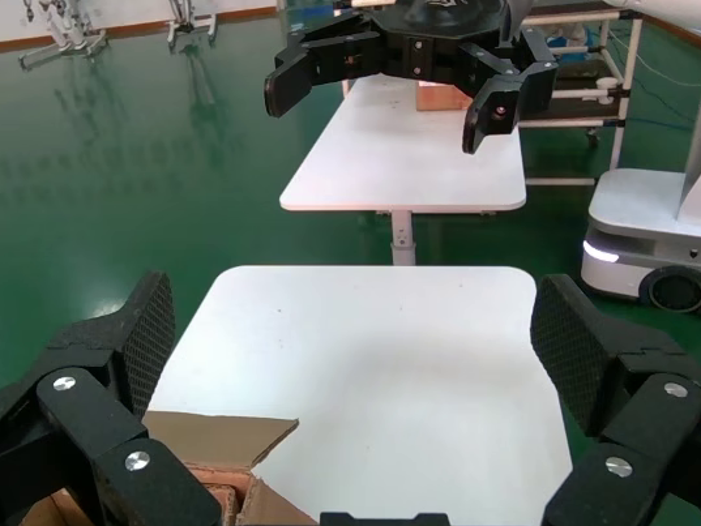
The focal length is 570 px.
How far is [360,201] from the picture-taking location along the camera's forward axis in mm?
1140

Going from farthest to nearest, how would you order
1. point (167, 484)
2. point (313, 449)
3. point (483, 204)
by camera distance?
point (483, 204) > point (313, 449) > point (167, 484)

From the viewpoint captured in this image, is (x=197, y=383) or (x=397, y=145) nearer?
(x=197, y=383)

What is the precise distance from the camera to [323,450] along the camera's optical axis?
0.70 metres

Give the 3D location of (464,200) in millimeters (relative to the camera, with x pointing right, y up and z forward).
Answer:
(219, 122, 1116)

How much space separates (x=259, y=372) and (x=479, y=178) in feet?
2.10

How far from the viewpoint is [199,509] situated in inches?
3.04

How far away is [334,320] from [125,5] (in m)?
4.28

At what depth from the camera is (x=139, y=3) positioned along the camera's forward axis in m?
4.24

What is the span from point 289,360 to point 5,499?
2.379 ft

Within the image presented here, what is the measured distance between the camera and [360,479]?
665 millimetres

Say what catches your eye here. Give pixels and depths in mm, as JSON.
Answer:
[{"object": "bare tabletop", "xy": [384, 362], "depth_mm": 816}]

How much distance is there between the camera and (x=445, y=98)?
1.49 meters

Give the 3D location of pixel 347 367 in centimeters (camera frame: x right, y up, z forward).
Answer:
(-0.5, -14.8, 80.6)

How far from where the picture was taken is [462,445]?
2.314 feet

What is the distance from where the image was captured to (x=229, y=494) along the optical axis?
358 mm

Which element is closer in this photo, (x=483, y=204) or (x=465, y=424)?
(x=465, y=424)

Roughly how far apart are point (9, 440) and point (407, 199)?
106.2 centimetres
